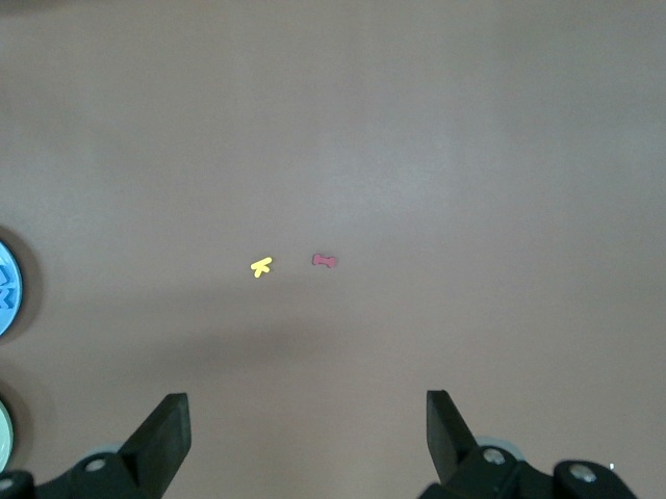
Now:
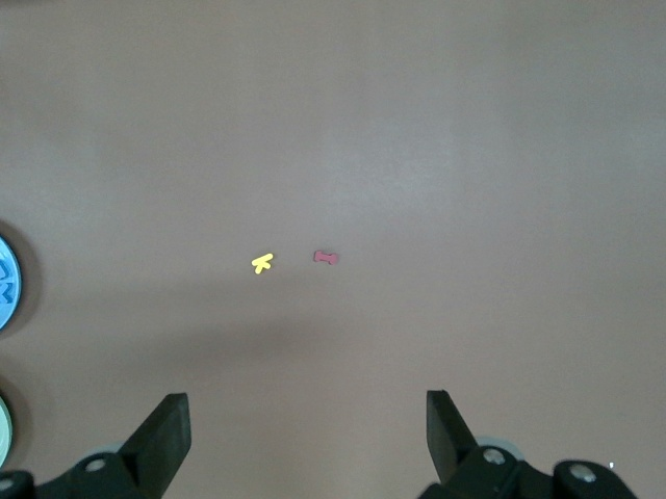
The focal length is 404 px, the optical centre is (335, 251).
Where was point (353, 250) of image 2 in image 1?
[351, 253]
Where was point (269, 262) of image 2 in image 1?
[267, 266]
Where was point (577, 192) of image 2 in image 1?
[573, 194]
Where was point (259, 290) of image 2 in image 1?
[258, 294]
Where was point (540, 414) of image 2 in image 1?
[539, 415]
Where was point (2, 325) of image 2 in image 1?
[3, 331]
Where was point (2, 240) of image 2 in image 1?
[3, 246]
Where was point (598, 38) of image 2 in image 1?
[593, 42]
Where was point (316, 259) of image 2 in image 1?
[315, 262]
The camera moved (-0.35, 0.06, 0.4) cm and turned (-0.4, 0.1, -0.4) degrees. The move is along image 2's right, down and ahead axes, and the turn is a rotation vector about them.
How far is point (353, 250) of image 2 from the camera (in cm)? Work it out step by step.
In image 1: (351, 253)
Lens distortion: small
Without the rotation = (351, 253) rotated by (0.4, -0.1, 0.4) degrees = (350, 250)
Parallax in x = 350 - 353 = -3 px, too small to triangulate
Depth ~ 61.6 cm
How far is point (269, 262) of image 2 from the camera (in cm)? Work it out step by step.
In image 1: (267, 266)
Lens distortion: small
Without the rotation = (267, 266) rotated by (0.4, -0.1, 0.4) degrees = (266, 263)
Parallax in x = 266 - 269 = -3 px, too small to triangulate
Depth ~ 61.4 cm
